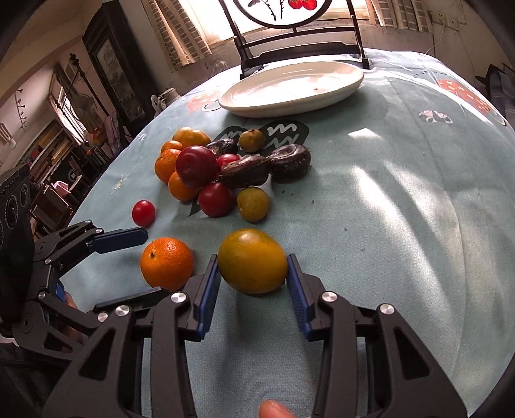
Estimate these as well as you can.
Prompt: Which is safer from a crop that removes the top part of the photo, the dark red apple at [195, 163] or the yellow fruit at [253, 264]?
Response: the yellow fruit

Prompt: If the yellow fruit at [253, 264] got shoved toward the small red fruit at [144, 211], would it move to the right from the camera's view?
Response: no

Prompt: If the small red fruit at [144, 211] tows the yellow fruit at [253, 264] behind it, which way is the pair heading in the image, left or right?
Response: left

Prompt: Suppose a laser rangefinder on the camera measures both. Which reflection returns sooner, the dark red apple or the yellow fruit at [253, 264]?
Response: the yellow fruit

